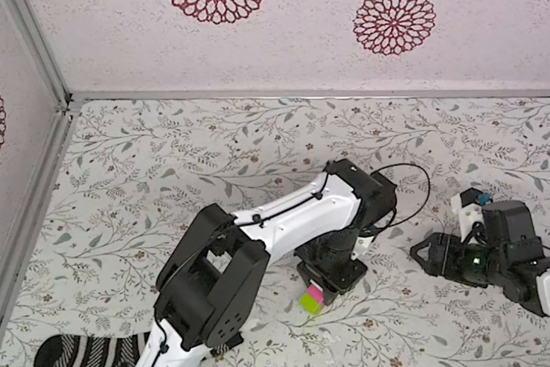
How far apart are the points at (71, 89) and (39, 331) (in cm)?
57.3
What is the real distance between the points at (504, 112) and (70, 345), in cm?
96.0
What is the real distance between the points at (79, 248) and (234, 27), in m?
0.527
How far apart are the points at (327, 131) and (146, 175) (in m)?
0.383
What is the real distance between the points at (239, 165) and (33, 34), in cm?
49.5
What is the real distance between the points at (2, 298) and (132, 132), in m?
0.401
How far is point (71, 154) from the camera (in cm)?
114.3
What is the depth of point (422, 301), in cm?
93.5
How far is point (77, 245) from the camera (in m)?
1.005
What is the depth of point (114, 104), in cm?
123.0
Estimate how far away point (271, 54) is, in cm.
120.1
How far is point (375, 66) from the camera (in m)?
1.237
